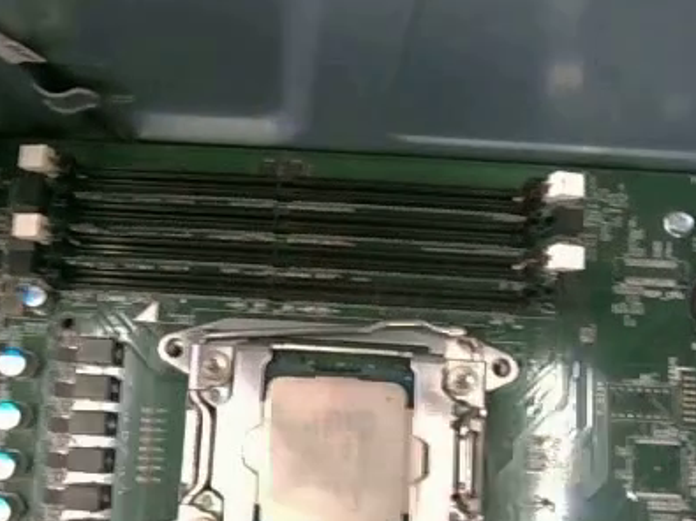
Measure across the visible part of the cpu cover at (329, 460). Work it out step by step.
Actual size ≈ 8.2 cm
Opposite edges: (183, 458), (481, 463)
Size in the image = √((481 - 183)² + (463 - 458)²) = 298 px
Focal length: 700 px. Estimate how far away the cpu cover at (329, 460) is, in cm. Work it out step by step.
Distance = focal length × actual size / size in the image = 700 × 8.2 / 298 = 19.3 cm
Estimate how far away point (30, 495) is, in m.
0.198
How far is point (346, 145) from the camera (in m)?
0.209
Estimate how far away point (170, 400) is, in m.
0.201
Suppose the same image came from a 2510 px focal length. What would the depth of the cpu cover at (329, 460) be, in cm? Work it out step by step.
Distance = focal length × actual size / size in the image = 2510 × 8.2 / 298 = 69.1 cm
